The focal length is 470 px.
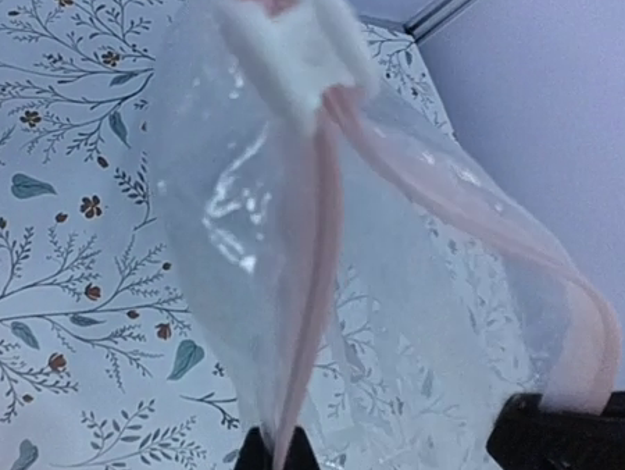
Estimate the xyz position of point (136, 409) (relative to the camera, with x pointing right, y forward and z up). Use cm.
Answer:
(-11.3, 28.2, -11.6)

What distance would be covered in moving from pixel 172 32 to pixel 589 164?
51.7cm

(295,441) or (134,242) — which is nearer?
(295,441)

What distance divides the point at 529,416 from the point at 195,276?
0.844ft

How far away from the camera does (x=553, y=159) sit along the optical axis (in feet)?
1.888

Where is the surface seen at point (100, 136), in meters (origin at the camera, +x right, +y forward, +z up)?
(-0.157, 0.322, 0.072)

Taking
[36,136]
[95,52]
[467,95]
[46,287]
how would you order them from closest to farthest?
[46,287], [36,136], [95,52], [467,95]

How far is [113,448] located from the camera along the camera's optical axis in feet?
0.867

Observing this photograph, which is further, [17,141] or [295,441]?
[17,141]

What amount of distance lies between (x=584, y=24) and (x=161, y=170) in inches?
21.58

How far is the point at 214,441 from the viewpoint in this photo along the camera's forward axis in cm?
30.6

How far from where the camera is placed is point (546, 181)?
0.589 m

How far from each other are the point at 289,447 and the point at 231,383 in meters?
0.259

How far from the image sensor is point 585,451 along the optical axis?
9.3 centimetres

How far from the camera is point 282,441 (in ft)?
0.279

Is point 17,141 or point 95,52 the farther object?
point 95,52

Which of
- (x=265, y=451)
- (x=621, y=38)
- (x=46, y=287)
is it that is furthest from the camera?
(x=621, y=38)

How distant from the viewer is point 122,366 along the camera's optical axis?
28.6 cm

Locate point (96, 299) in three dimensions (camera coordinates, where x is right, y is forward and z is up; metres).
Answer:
(-0.141, 0.288, -0.044)

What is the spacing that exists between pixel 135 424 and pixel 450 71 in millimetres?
633

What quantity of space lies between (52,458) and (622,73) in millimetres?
688

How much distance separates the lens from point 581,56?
521 millimetres

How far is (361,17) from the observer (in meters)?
0.610
